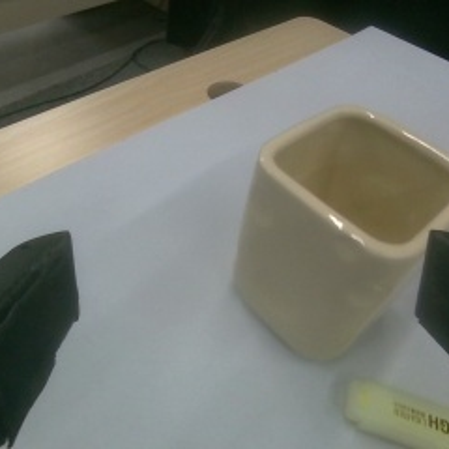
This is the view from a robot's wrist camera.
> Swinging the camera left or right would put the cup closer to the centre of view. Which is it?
right
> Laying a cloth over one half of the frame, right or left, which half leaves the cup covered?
right
